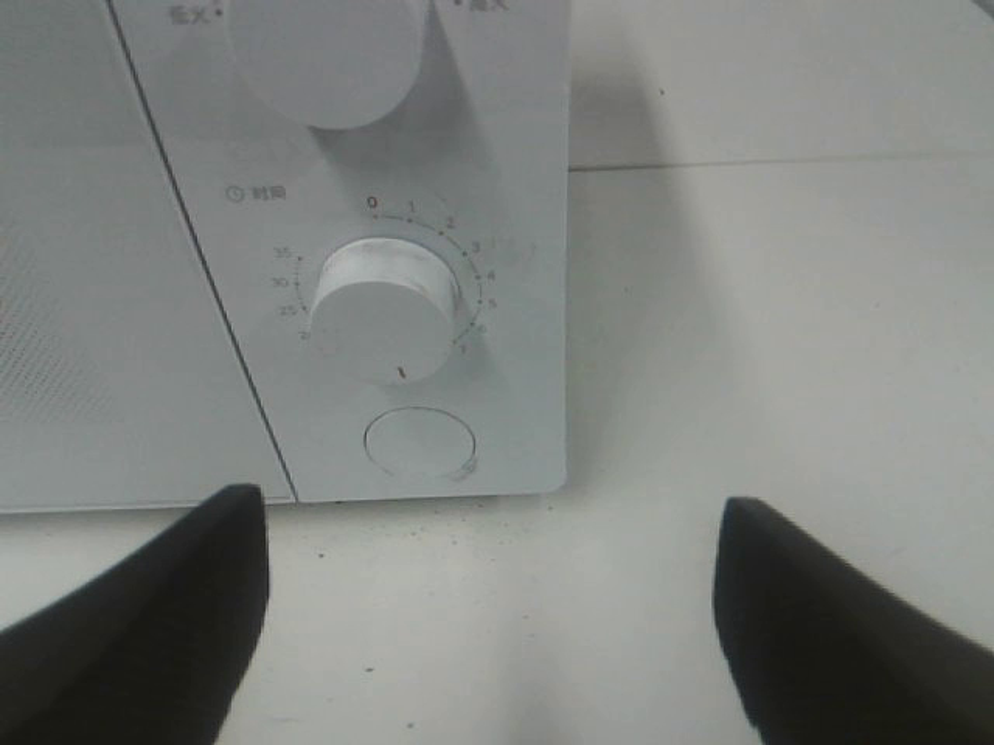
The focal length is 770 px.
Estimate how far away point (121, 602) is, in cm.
8.0
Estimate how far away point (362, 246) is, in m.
0.189
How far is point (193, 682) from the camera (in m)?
0.092
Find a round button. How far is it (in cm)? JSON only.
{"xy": [417, 443], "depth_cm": 24.5}
